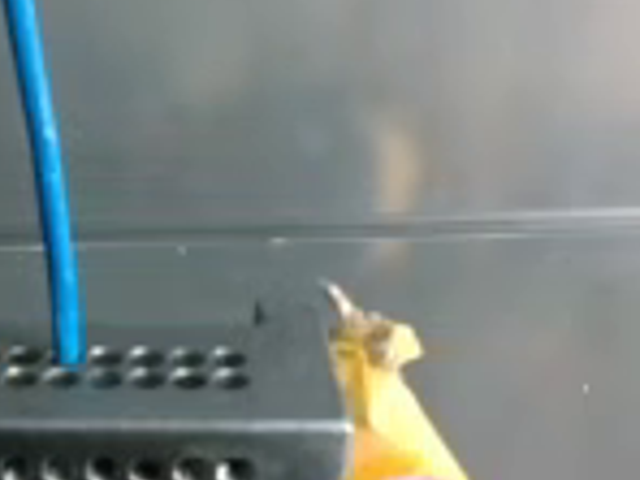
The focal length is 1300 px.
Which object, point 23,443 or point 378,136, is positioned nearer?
point 23,443

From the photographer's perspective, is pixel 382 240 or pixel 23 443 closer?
pixel 23 443

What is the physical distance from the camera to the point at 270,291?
246mm

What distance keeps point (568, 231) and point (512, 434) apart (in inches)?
1.56

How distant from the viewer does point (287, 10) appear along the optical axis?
0.767 ft

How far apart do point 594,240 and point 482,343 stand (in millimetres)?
27

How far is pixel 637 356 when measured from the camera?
0.805 feet

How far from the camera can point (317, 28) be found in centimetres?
23.4

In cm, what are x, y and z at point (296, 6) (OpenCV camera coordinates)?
(-0.4, -4.1, 23.4)

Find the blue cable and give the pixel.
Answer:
(32, 84)

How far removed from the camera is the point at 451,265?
243 millimetres

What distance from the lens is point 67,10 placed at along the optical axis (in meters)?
0.236

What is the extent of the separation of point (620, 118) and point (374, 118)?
0.135 ft

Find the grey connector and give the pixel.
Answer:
[97,408]

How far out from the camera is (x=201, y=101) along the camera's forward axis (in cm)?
23.8

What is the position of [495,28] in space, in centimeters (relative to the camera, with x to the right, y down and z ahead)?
(2.9, -3.6, 23.3)

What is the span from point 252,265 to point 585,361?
6.2 centimetres

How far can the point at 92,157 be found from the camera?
24.2 cm
